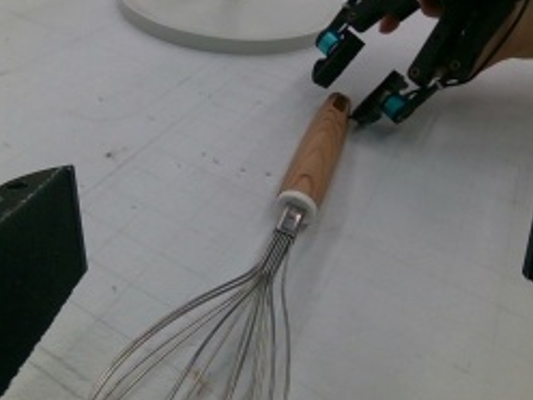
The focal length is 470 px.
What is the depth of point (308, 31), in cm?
38.8
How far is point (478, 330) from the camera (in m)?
0.199
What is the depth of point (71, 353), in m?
0.173
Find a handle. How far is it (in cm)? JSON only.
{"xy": [312, 164], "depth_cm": 24.0}
